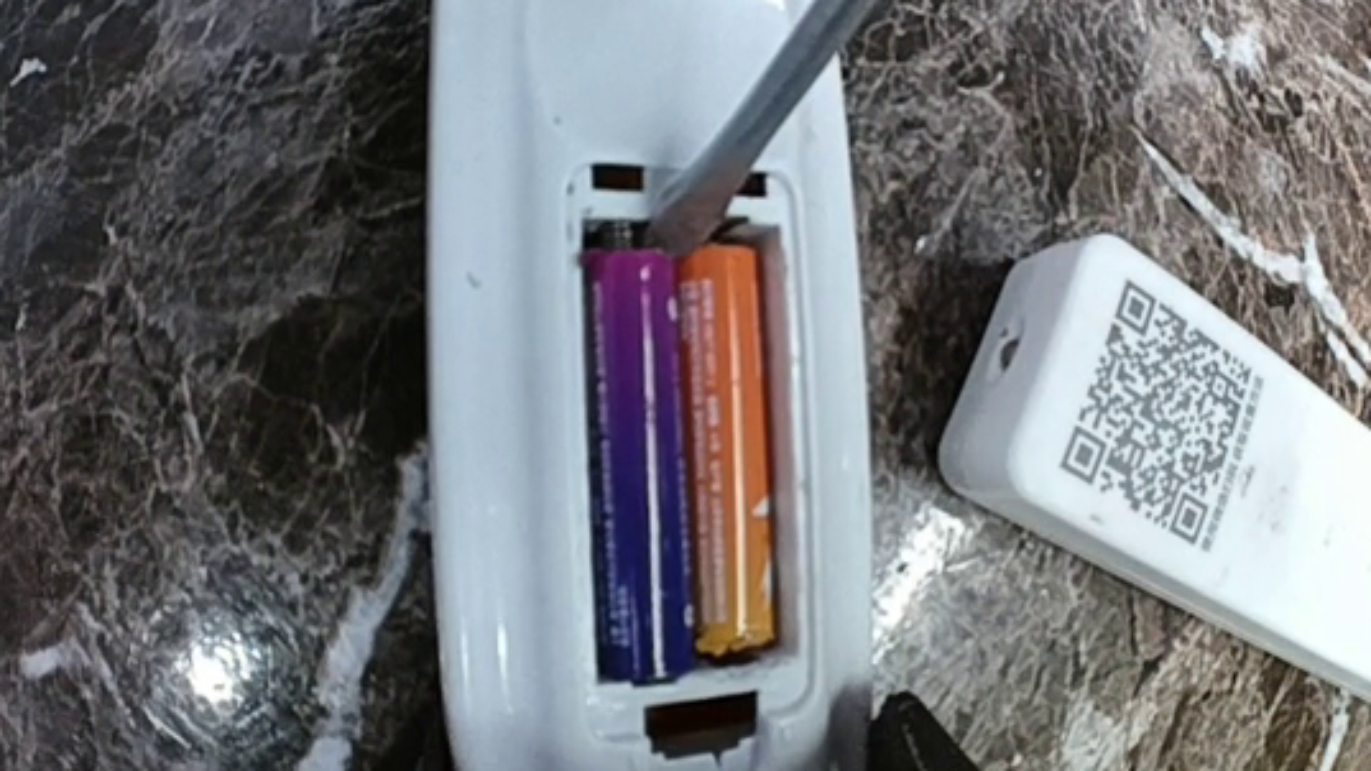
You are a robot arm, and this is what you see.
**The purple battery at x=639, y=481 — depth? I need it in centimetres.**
8.2 centimetres

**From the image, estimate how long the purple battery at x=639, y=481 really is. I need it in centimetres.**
4.2 centimetres

